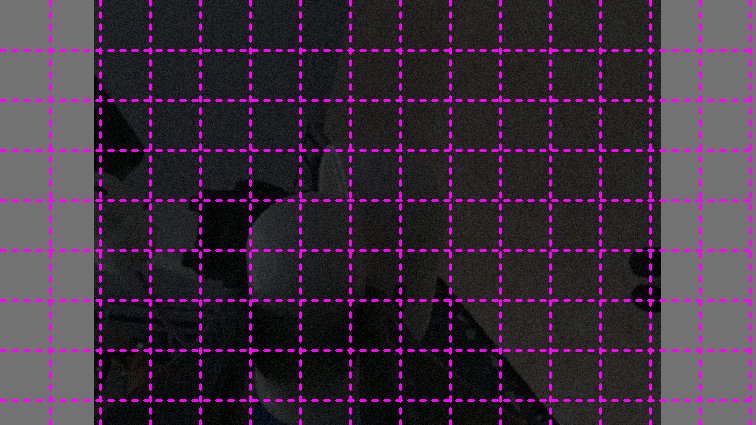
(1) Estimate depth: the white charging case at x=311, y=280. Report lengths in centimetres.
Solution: 12.3 centimeters.
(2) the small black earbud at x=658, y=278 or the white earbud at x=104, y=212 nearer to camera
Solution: The white earbud.
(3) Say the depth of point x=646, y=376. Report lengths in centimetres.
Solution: 28.7 centimeters.
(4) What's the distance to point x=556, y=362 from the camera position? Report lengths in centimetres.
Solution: 34.5 centimeters.
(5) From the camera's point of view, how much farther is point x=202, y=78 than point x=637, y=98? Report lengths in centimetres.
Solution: 48.6 centimeters.
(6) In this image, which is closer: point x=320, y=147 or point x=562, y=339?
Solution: Point x=562, y=339.
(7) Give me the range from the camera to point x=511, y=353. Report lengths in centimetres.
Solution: 38.3 centimeters.
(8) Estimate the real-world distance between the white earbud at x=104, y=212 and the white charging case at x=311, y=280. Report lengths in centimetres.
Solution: 5.4 centimeters.
